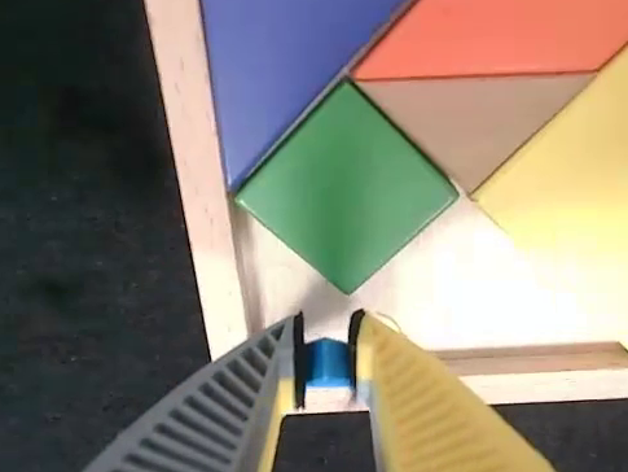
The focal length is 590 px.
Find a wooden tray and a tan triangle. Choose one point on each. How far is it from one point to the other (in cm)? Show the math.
Wooden tray: at (179, 134), depth ≈ 12.4 cm
Tan triangle: at (478, 123), depth ≈ 12.5 cm
Difference across the image ≈ 6.3 cm
Depth difference = 12.5 - 12.4 = 0.1 cm
Total distance = √(difference across the image² + depth difference²) = √(6.3² + 0.1²) = 6.3 cm
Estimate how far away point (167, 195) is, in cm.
13.4
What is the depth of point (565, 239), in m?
0.138
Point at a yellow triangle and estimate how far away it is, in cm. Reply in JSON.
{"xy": [619, 186], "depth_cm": 13.2}
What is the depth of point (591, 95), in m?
0.123
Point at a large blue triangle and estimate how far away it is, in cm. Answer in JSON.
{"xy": [290, 31], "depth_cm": 11.7}
